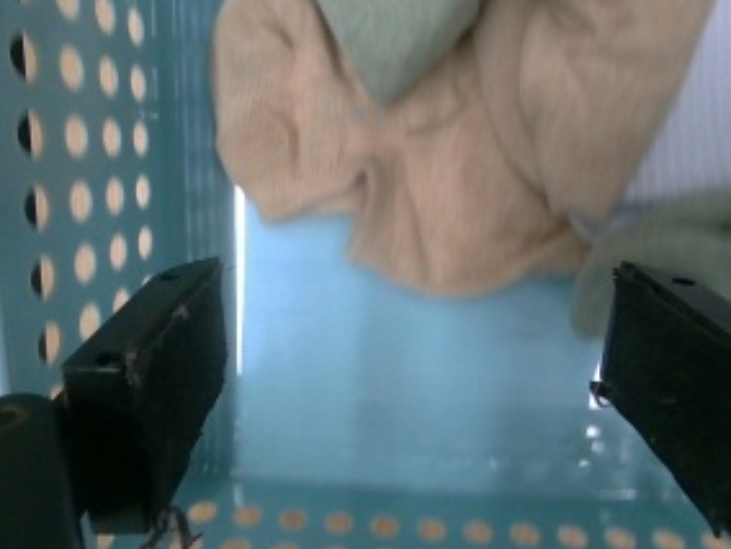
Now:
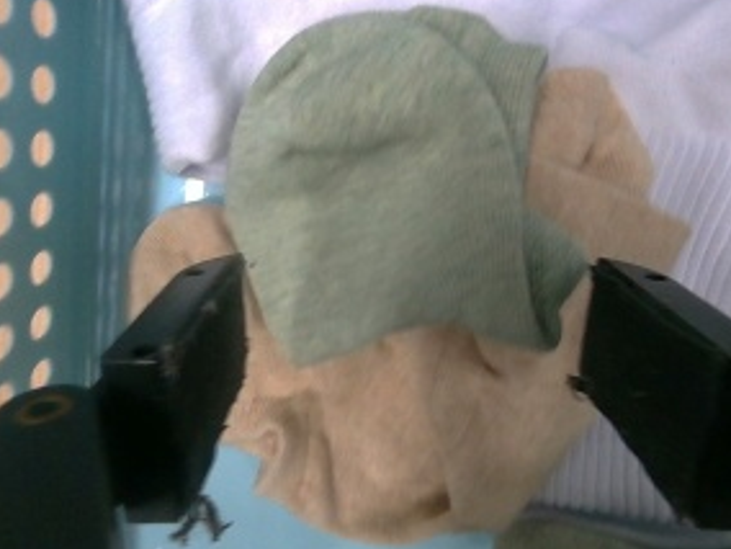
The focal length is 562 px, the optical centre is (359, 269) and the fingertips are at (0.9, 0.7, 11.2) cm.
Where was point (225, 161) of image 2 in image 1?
out of view
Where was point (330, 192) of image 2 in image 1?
out of view
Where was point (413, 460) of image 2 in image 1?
[498, 206]
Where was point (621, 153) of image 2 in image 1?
out of view
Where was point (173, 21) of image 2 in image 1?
out of view
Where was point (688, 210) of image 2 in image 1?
out of view
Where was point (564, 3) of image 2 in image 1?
out of view
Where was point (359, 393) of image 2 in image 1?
[440, 144]
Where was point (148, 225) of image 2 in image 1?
out of view
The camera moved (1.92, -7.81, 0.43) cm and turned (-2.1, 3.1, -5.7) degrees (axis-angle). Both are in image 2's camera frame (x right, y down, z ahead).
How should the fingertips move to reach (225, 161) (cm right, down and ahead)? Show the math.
Same point in image 1: out of view, so can't triangulate
Depth by eye ≈ 14.1 cm
Right of the camera = (x - centre x) · depth / focal length = (225 - 359) · 14.1 / 562 = -3.4 cm
Down from the camera = (y - centre y) · depth / focal length = (161 - 269) · 14.1 / 562 = -2.7 cm
Offset = (right, down, depth) - fingertips = (-3.4, -2.7, 14.1) - (0.9, 0.7, 11.2) = (-4.3, -3.4, 2.9) cm
Between the fingers? no
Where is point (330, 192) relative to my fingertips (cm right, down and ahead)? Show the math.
Same point in image 1: out of view, so can't triangulate
Depth by eye ≈ 10.6 cm
Right of the camera = (x - centre x) · depth / focal length = (330 - 359) · 10.6 / 562 = -0.5 cm
Down from the camera = (y - centre y) · depth / focal length = (192 - 269) · 10.6 / 562 = -1.5 cm
Offset = (right, down, depth) - fingertips = (-0.5, -1.5, 10.6) - (0.9, 0.7, 11.2) = (-1.4, -2.2, -0.6) cm
Between the fingers? no
